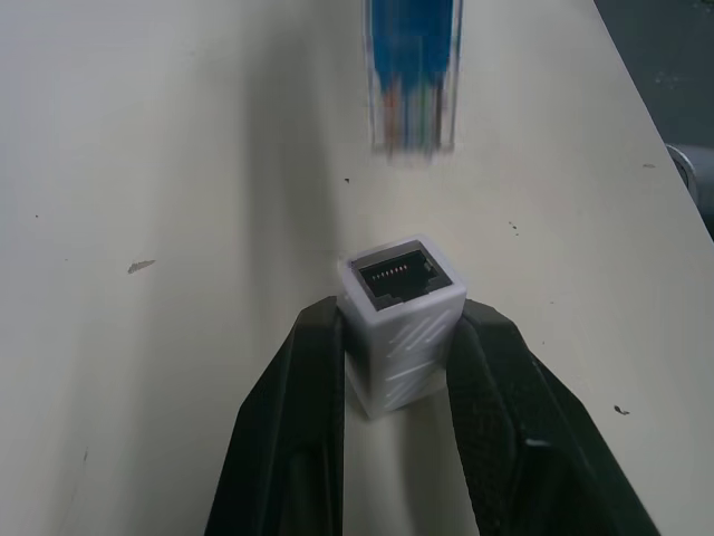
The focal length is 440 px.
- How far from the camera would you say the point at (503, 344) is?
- I'd estimate 7.5 centimeters.
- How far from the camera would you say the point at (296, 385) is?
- I'd estimate 6.7 centimeters.
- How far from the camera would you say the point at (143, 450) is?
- I'd estimate 9.4 centimeters.
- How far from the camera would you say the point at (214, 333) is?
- I'd estimate 10.8 centimeters.
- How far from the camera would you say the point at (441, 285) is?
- I'd estimate 8.1 centimeters.
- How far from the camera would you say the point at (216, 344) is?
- I'd estimate 10.7 centimeters.
